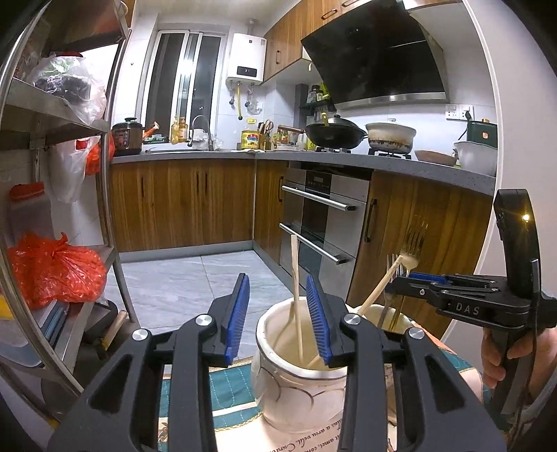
the depth at point (329, 268)? Give it in cm. -> 89.1 cm
Estimate depth: point (421, 306). Give it in cm. -> 49.2 cm
Depth estimate for point (302, 102), please. Give it in cm. -> 171.5 cm
distance from camera to point (302, 246)? Give it in cm. -> 107.7 cm
